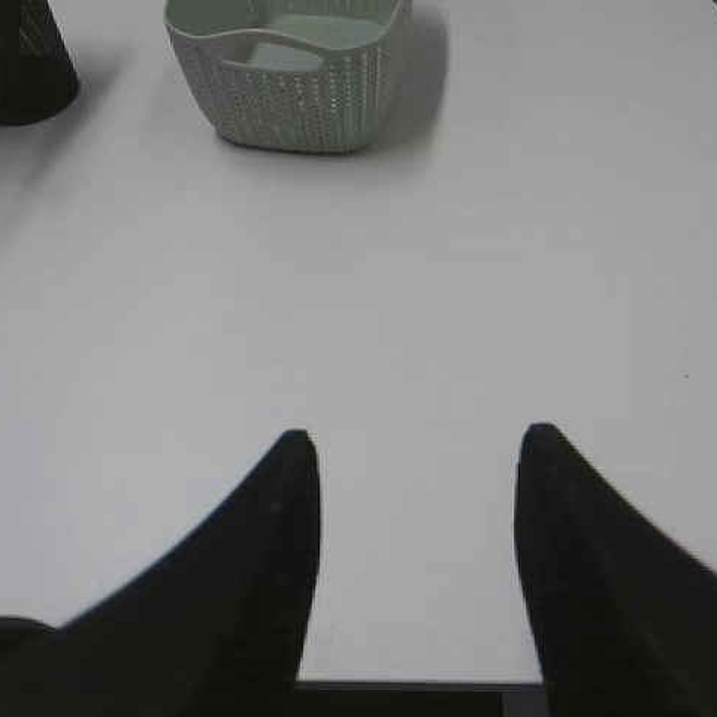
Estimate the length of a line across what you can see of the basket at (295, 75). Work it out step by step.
Real size ≈ 13.6 cm
Opposite edges: (185, 76), (399, 76)
Size in pixels = 399 - 185 = 214 px
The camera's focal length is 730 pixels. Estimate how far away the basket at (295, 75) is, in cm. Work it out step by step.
Distance from the camera = focal length × real size / size in pixels = 730 × 13.6 / 214 = 46.4 cm
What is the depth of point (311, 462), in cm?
10.7
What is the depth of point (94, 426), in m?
0.38
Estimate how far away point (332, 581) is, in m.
0.33
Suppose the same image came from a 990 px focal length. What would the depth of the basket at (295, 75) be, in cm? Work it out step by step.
Distance from the camera = focal length × real size / size in pixels = 990 × 13.6 / 214 = 62.9 cm
